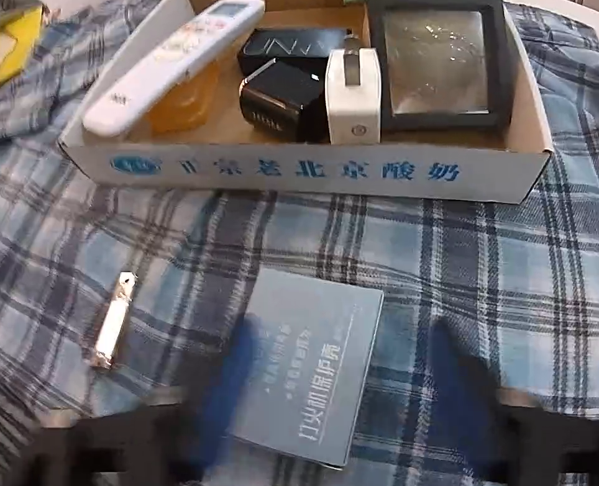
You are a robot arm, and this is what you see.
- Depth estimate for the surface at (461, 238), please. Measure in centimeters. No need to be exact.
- approximately 15cm
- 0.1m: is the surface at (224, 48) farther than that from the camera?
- yes
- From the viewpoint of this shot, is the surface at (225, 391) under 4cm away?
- no
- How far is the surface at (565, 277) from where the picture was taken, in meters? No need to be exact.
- approximately 0.14m
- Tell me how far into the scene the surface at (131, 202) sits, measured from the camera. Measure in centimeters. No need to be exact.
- approximately 19cm
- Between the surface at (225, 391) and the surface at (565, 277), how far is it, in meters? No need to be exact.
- approximately 0.14m
